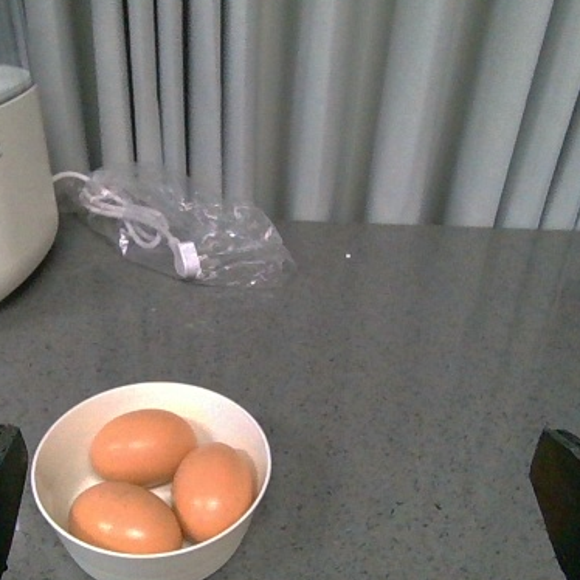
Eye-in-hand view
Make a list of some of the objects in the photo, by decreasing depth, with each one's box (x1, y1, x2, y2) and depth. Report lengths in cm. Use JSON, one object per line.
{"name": "clear plastic bag", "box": [54, 166, 295, 287], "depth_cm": 62.4}
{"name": "white power cord", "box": [53, 171, 200, 279], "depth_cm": 61.9}
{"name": "brown egg", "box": [90, 409, 197, 489], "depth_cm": 33.0}
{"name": "brown egg", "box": [172, 442, 256, 541], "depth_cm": 30.3}
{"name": "brown egg", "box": [68, 482, 183, 554], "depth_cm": 28.7}

